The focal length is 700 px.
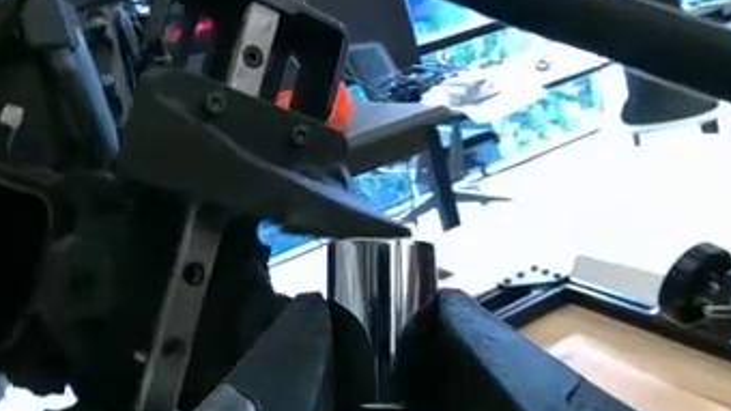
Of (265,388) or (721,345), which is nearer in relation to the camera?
(265,388)

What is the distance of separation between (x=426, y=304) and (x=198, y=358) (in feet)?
0.31

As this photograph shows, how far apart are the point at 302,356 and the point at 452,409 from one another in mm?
21

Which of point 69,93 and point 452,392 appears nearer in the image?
point 452,392

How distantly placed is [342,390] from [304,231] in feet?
0.14

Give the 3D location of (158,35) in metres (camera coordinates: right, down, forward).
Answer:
(-0.051, -0.041, 0.167)

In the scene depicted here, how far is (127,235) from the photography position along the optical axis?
0.17 m

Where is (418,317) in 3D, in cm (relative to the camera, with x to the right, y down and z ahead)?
(0.7, 1.6, 10.2)

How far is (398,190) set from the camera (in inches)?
125.22

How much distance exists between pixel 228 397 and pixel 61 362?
0.387 ft

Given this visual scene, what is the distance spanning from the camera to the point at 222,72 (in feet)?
0.60

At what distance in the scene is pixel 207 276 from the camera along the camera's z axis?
174 mm

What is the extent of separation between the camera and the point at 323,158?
18.3 cm

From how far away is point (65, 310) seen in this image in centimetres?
16.6

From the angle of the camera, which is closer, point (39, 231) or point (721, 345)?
point (39, 231)

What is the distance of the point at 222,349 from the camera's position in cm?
18.1

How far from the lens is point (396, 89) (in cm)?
275.0

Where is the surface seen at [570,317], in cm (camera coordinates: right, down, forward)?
(21.7, 11.9, 76.1)

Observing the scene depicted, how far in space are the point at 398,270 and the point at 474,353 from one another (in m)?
0.02

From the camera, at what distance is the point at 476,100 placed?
2.26 metres

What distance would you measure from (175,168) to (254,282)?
46 mm

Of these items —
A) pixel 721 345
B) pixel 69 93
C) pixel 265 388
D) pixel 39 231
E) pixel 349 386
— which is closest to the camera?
pixel 265 388

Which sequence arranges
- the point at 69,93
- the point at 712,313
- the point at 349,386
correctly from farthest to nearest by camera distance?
1. the point at 712,313
2. the point at 69,93
3. the point at 349,386
